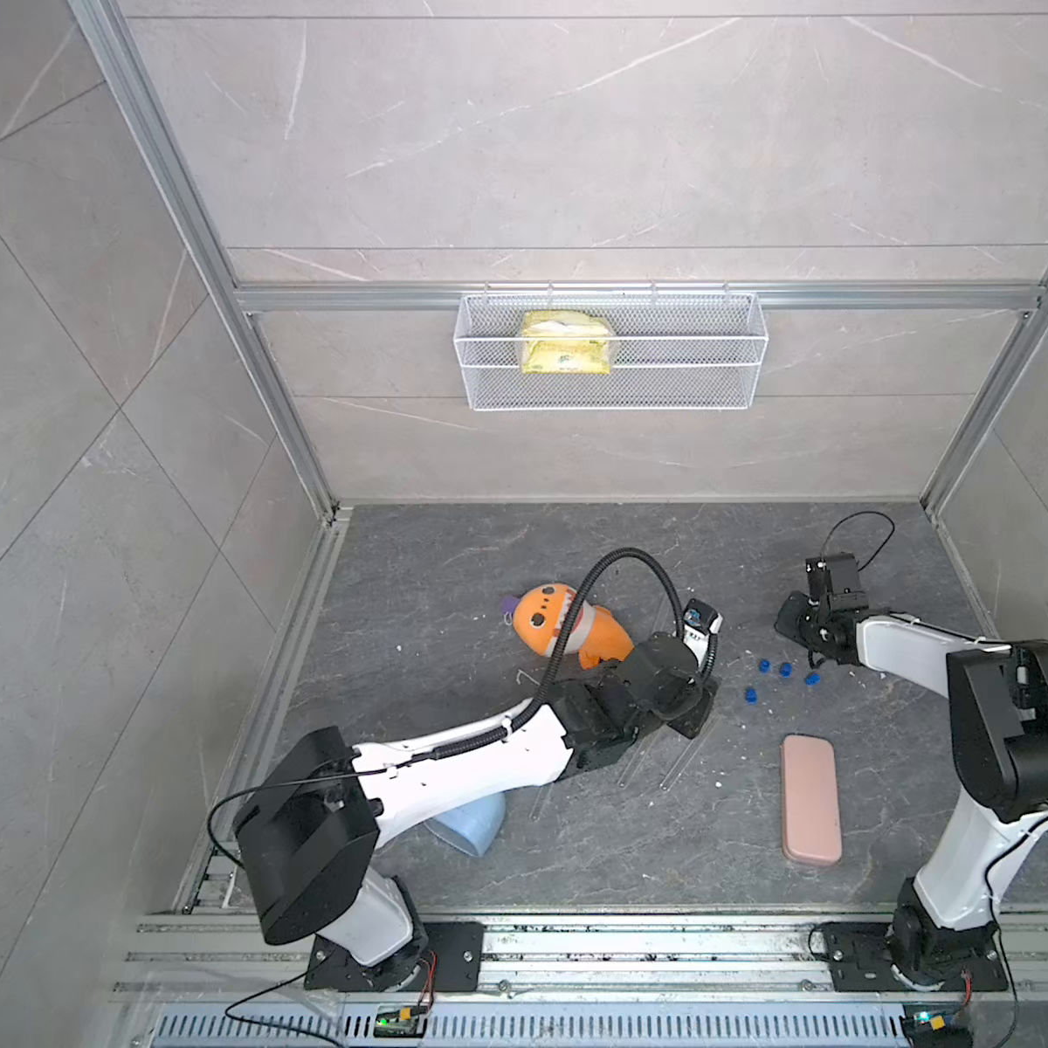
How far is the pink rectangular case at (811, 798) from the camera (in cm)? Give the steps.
Physical size ≈ 16.5 cm
Edges: (811, 735), (811, 860)
Size in pixels = 860 − 735 = 125 px
Focal length ≈ 640 px
Depth = focal length × physical size / size in pixels = 640 × 16.5 / 125 = 84.5 cm
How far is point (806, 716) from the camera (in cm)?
95.6
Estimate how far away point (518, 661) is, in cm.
101.7
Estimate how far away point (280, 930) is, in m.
0.428
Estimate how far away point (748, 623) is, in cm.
106.2
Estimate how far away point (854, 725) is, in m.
0.946
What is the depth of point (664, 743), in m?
0.930
